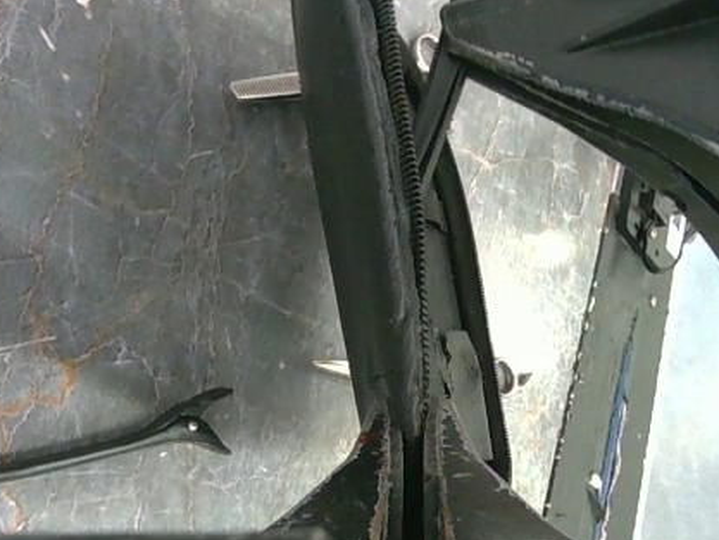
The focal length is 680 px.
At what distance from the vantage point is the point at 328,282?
1.046 feet

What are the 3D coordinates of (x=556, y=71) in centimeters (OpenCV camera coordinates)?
(5.1, -5.1, 17.6)

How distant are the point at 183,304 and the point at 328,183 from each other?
139mm

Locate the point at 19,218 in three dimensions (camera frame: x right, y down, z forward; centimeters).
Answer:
(-11.1, -1.6, 23.5)

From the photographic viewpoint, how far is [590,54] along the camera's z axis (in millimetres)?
174

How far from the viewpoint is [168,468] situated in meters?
0.255

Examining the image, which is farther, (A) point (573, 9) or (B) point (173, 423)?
(B) point (173, 423)

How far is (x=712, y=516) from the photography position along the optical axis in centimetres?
58.5

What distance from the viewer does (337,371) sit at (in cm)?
31.2

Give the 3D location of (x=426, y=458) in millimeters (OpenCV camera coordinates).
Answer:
(11, 31, 109)

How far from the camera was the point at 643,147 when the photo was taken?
0.563 feet

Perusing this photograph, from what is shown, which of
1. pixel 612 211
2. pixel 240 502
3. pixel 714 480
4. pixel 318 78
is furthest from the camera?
pixel 714 480

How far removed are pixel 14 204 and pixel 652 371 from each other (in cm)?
46.7

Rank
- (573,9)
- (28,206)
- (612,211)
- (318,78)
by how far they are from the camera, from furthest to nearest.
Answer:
(612,211) → (28,206) → (573,9) → (318,78)

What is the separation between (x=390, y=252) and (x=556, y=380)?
0.338 metres

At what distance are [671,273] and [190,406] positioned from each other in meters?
0.456

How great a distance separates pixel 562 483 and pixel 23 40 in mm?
373

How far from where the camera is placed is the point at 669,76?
16.5 centimetres

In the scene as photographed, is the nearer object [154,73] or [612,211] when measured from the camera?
[154,73]

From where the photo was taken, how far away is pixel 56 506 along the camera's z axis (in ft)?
0.747

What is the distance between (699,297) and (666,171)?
0.501m

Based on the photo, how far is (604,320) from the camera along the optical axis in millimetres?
485

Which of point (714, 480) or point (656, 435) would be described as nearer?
point (656, 435)
